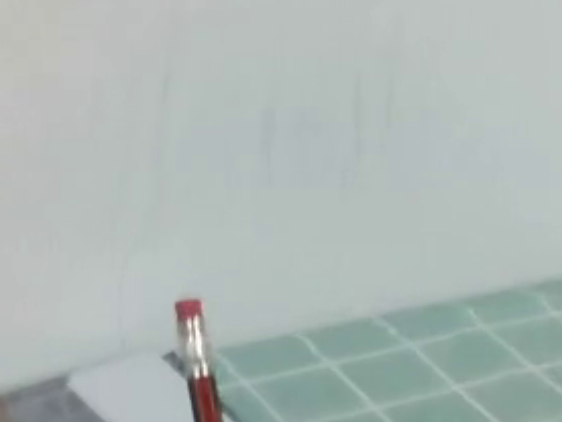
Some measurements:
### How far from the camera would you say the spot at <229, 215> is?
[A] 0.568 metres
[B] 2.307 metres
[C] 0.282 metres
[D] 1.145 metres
[A]

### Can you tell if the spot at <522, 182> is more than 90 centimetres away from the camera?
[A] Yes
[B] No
[B]

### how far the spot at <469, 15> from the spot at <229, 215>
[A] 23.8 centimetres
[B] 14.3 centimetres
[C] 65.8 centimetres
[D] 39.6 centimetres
[B]

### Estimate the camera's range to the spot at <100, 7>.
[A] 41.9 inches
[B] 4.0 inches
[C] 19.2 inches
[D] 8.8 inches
[C]

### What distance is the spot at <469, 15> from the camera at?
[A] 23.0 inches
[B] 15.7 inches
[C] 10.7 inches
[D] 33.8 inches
[A]

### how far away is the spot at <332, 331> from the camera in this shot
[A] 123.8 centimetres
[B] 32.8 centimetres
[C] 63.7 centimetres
[C]

